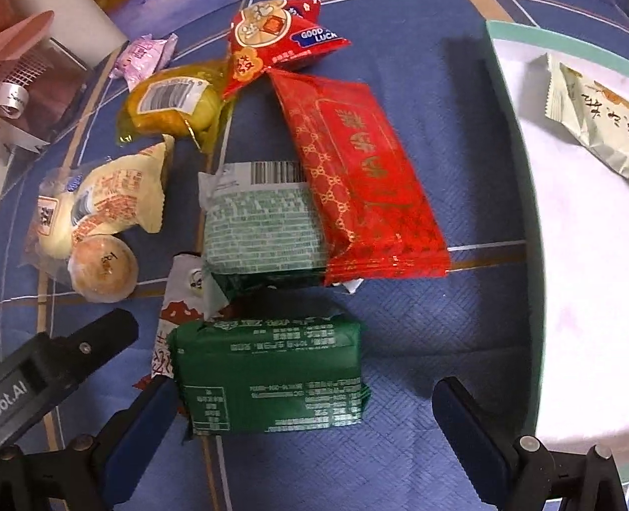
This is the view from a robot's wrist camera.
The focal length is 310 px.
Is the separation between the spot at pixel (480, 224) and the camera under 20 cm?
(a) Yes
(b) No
(a)
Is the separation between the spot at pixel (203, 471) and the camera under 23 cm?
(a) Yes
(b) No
(a)
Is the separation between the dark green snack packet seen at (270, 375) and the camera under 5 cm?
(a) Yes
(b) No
(b)
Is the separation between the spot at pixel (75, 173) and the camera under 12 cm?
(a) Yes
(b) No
(b)
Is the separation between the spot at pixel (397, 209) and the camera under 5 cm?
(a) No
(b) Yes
(a)
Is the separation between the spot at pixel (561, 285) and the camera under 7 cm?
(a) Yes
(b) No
(b)
